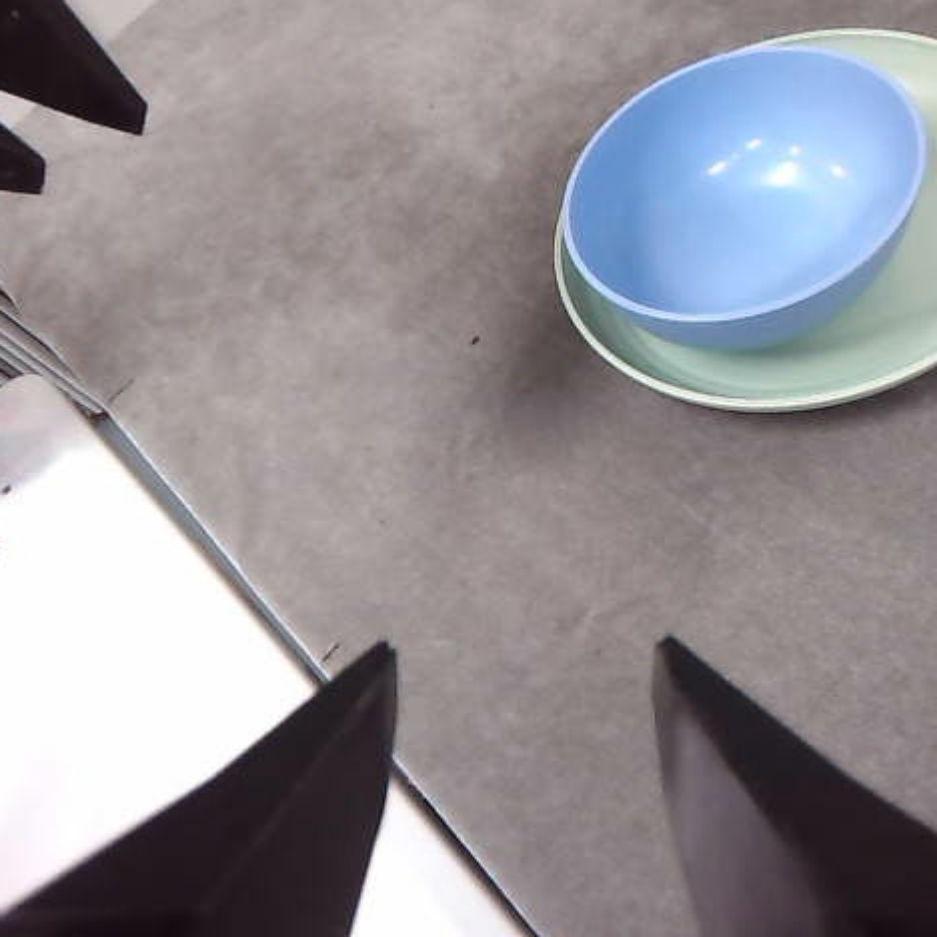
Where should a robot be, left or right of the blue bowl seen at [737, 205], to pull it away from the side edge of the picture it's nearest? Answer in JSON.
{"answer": "left"}

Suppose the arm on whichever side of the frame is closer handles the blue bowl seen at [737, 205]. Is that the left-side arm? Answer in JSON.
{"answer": "no"}

